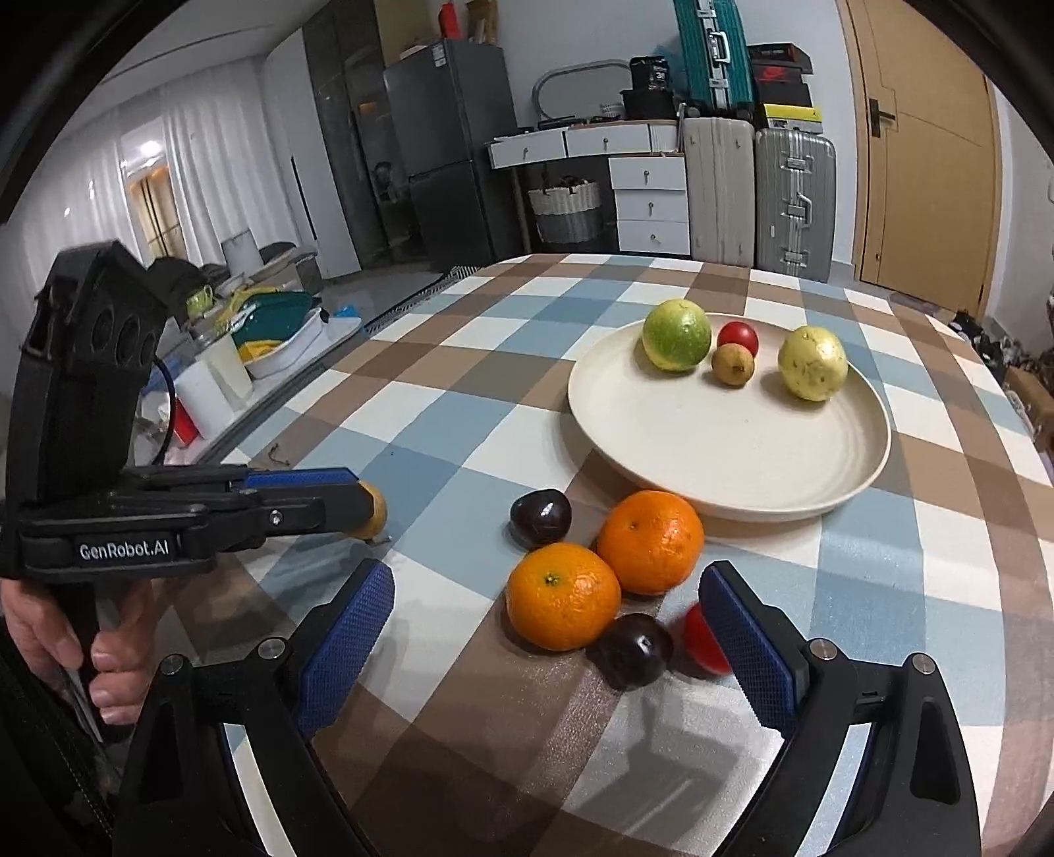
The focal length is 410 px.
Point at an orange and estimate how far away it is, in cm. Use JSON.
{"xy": [561, 593], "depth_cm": 12.8}
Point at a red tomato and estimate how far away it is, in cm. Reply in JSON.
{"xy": [700, 644], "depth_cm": 11.8}
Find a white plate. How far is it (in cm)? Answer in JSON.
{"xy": [751, 453], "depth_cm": 20.1}
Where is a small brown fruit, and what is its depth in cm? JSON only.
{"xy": [733, 364], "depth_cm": 23.1}
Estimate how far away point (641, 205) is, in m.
1.527
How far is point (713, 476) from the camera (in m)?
0.195
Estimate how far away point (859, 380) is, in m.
0.200
